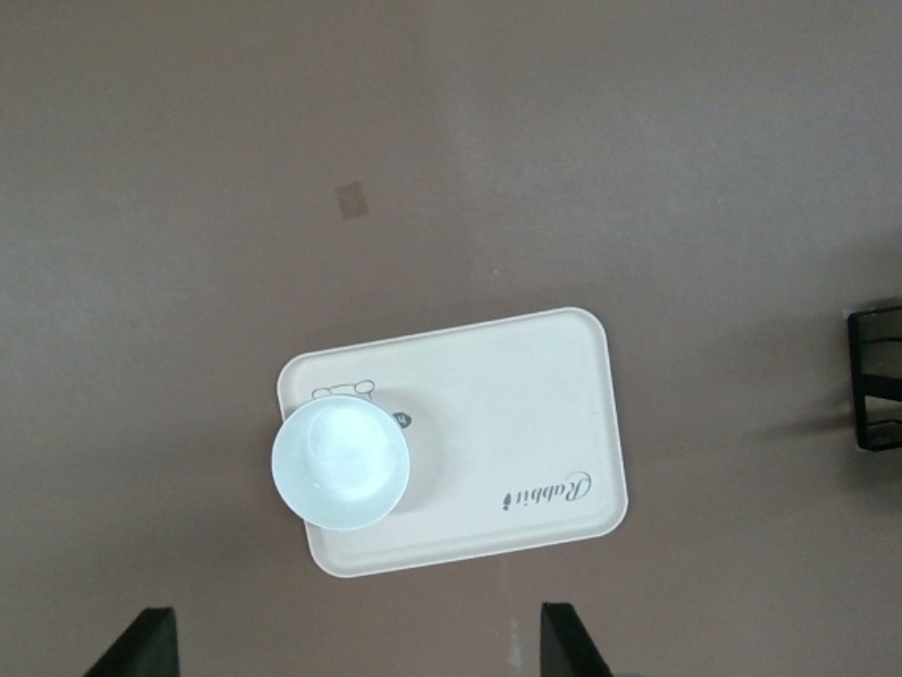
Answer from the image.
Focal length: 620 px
the white bowl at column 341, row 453 z-depth: 56.7 cm
three-part fingertip move to the tray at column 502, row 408: right 10.5 cm, then up 0.4 cm, then forward 41.1 cm
TCP lateral offset to the white bowl: left 4.5 cm
